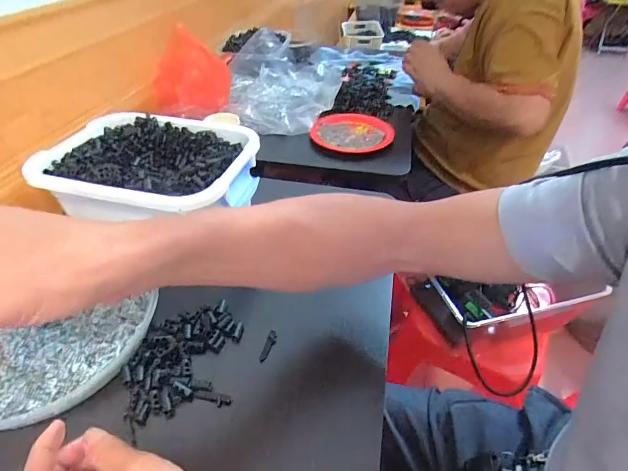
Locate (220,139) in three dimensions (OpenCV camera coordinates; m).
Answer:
(-0.132, -0.135, 0.521)

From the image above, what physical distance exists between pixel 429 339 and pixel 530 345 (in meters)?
0.183

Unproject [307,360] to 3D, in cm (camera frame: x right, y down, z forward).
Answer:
(-0.9, 17.2, 51.1)

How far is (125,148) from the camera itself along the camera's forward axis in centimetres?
49.4

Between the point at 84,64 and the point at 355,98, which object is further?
the point at 355,98

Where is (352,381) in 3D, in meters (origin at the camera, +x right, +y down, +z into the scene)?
(0.053, 0.204, 0.519)

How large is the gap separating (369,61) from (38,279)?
3.678ft

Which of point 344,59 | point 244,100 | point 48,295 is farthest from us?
point 344,59

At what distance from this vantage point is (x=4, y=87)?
459 millimetres

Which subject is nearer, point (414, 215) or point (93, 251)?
point (93, 251)

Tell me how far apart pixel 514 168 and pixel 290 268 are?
740 mm

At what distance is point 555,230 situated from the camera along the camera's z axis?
0.908 ft

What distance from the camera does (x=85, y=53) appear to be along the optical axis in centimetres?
60.3

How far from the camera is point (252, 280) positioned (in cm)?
28.3

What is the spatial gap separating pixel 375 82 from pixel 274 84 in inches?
12.10

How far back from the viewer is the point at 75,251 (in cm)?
18.7

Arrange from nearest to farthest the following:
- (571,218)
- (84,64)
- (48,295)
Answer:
(48,295) → (571,218) → (84,64)

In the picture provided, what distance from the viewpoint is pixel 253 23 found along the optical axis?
4.509ft

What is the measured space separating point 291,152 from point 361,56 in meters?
0.579

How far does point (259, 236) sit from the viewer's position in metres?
0.269

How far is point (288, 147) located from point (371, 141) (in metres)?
0.168

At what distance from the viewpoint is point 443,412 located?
0.531m

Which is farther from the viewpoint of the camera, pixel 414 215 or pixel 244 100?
pixel 244 100
